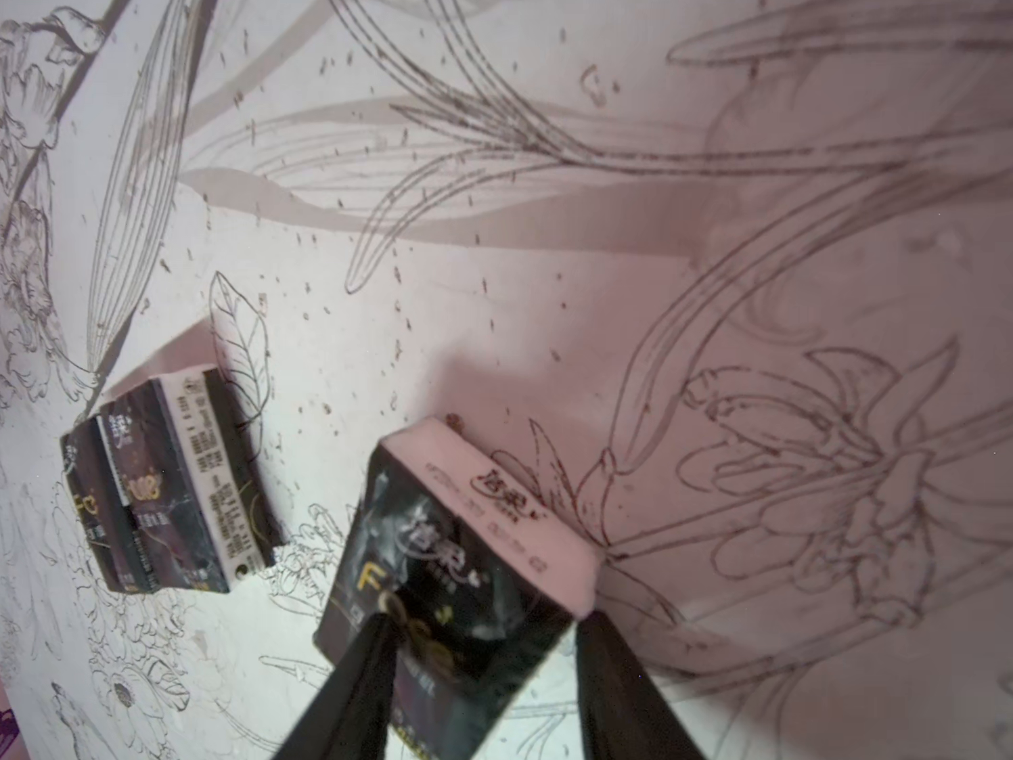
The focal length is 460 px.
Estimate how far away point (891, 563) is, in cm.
7.0
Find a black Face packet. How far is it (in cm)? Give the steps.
Position in the image: (463, 558)
Endpoints: (352, 529), (532, 671)
Span in the image = √((532 - 352)² + (671 - 529)²) = 229 px
Real span ≈ 4.1 cm
Distance = focal length × real span / span in the image = 460 × 4.1 / 229 = 8.2 cm
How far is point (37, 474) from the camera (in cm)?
27.3
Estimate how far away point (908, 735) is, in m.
0.073
